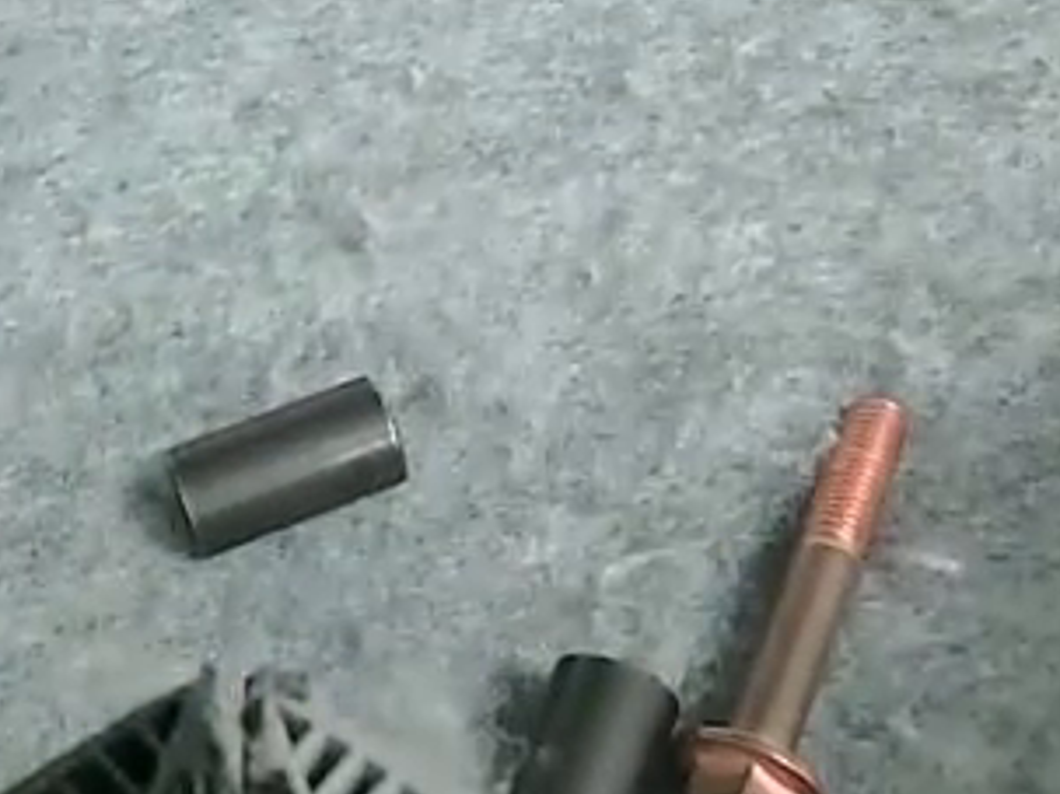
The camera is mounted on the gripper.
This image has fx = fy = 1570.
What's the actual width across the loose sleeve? around 17 millimetres
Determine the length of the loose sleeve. around 34 millimetres
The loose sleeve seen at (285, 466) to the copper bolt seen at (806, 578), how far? around 74 millimetres
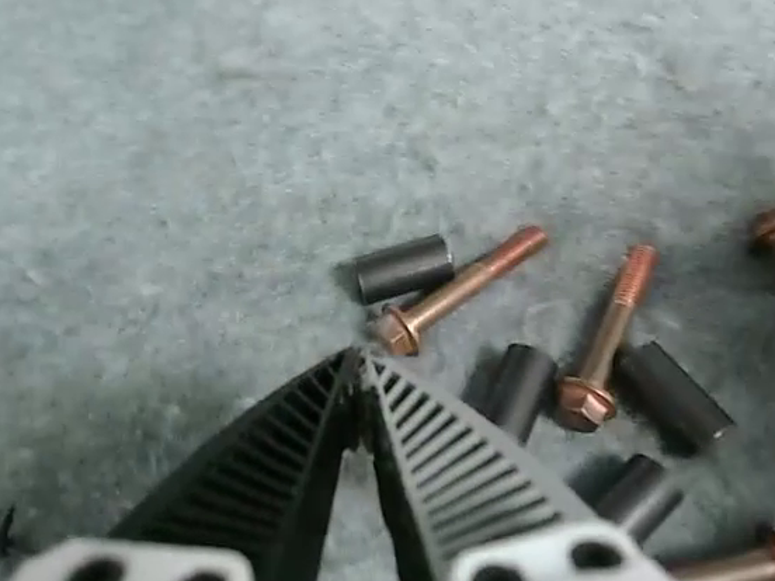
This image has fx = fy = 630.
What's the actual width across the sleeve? around 17 millimetres
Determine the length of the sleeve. around 34 millimetres
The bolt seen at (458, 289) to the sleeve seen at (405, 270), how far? around 19 millimetres
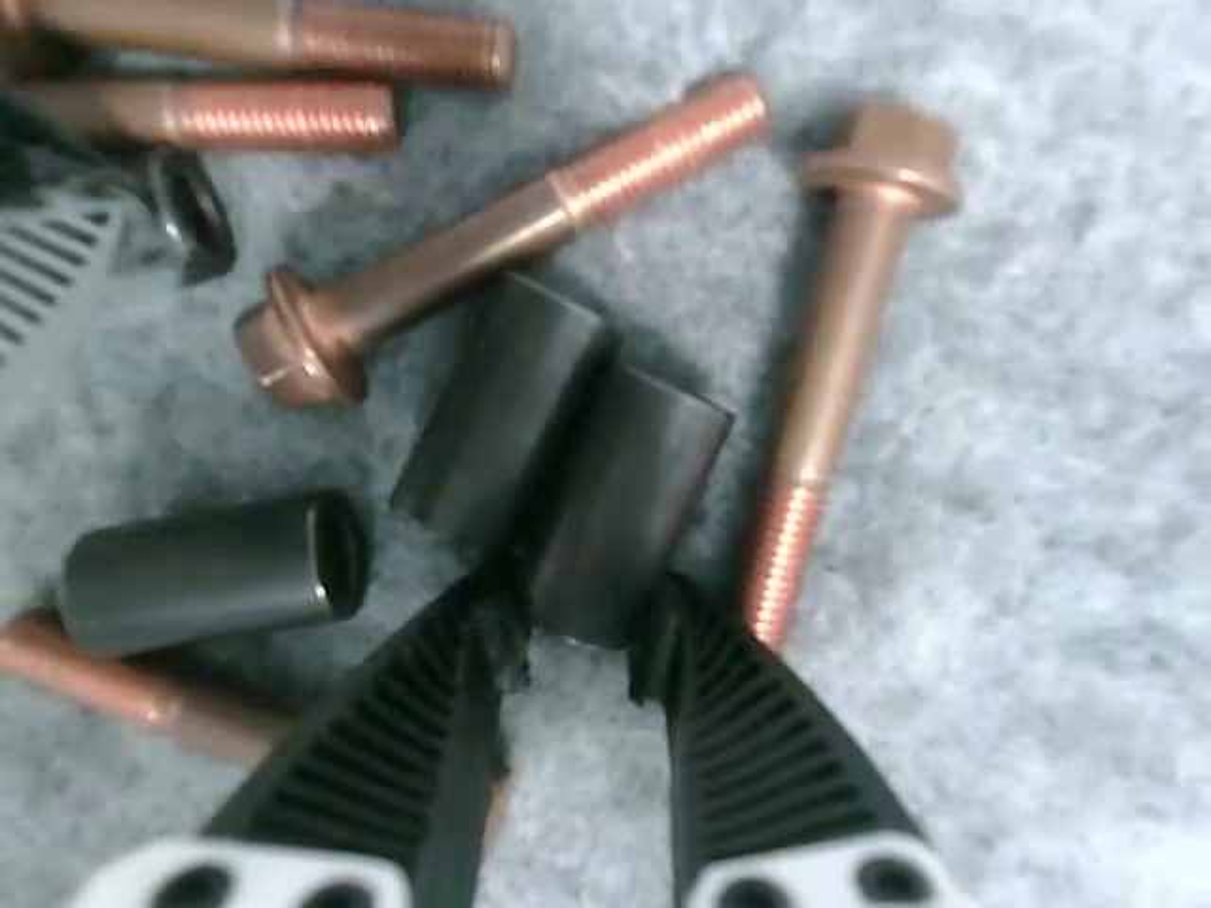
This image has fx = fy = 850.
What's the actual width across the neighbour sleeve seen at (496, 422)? around 17 millimetres
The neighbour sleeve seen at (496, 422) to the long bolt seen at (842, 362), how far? around 48 millimetres
